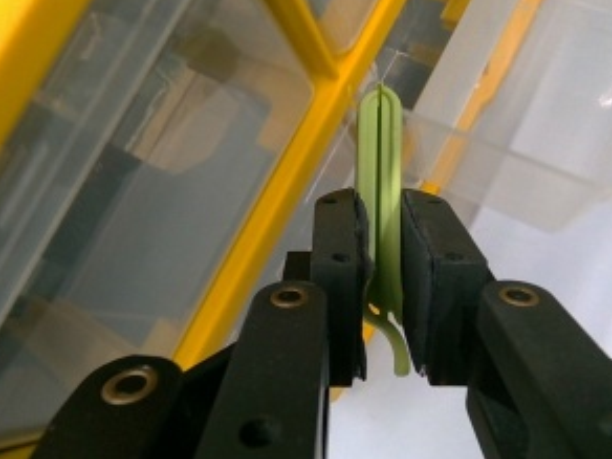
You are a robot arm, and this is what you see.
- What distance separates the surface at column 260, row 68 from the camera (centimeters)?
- 12.3 cm
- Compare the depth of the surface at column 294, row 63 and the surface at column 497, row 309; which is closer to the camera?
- the surface at column 497, row 309
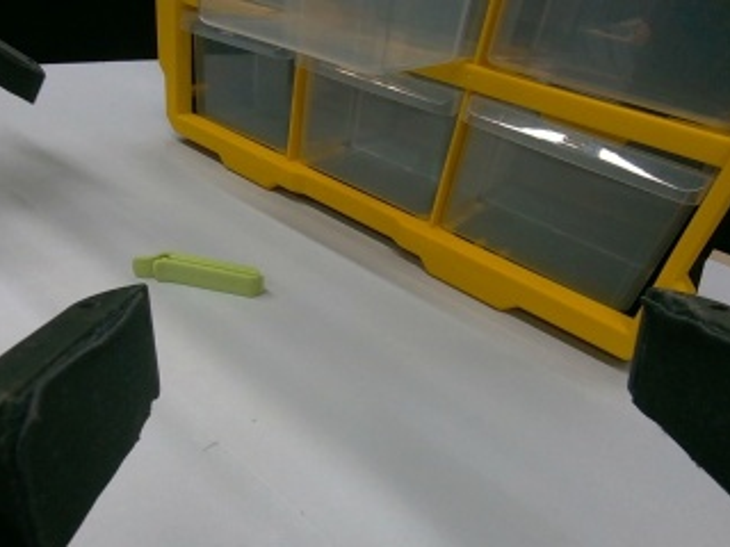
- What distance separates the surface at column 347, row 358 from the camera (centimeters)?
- 23.2 cm
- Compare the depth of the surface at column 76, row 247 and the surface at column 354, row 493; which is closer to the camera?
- the surface at column 354, row 493
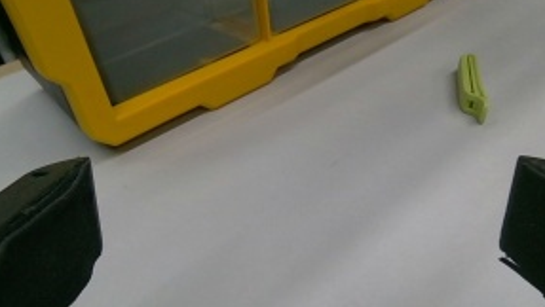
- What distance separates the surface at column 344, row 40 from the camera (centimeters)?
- 34.3 cm
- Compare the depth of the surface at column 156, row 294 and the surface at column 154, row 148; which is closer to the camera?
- the surface at column 156, row 294
